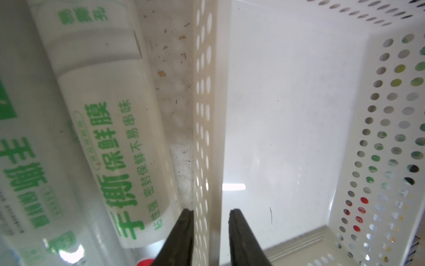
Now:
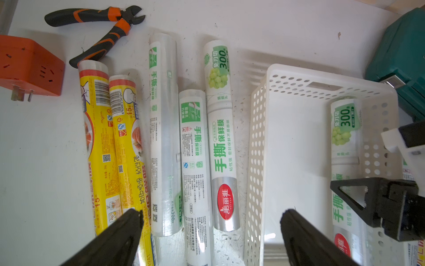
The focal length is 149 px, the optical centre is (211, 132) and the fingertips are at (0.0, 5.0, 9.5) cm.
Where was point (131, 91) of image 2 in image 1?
out of view
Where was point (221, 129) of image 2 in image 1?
[107, 134]
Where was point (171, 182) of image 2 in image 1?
out of view
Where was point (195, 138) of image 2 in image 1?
[13, 182]
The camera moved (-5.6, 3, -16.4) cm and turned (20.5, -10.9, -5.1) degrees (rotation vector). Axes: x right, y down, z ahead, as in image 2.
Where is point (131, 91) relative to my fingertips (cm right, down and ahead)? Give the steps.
Match in image 1: out of view, so can't triangulate
Depth by eye ≈ 24.5 cm
Right of the camera ≈ -13.3 cm
Down from the camera ≈ -6.3 cm
From the fingertips = (right, down, depth) - fingertips = (-13.3, -6.3, 24.5) - (0.0, 5.0, 9.5) = (-13.3, -11.3, 15.0) cm
Between the fingers? no
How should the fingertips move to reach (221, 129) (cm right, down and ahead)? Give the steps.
Match in image 1: (107, 134)
Lens distortion: small
Corrected for the turn = (107, 134) rotated by (-20.5, 10.9, 5.1) degrees = (138, 179)
Shift in x = 138 - 221 = -83 px
Pixels from centre = 138 - 211 = -73 px
Depth = (focal length · move right - pixels from centre · move ahead) / shift = (149 · (-5.6) - (-73) · (-16.4)) / (-83) = (-834.4 - 1197.2) / (-83) = -2031.6 / (-83) = 24.5 cm
Right of the camera = (x - centre x) · depth / focal length = (221 - 211) · 24.5 / 149 = 1.6 cm
Down from the camera = (y - centre y) · depth / focal length = (129 - 132) · 24.5 / 149 = -0.5 cm
From the fingertips = (right, down, depth) - fingertips = (1.6, -0.5, 24.5) - (0.0, 5.0, 9.5) = (1.6, -5.5, 15.0) cm
Between the fingers? no
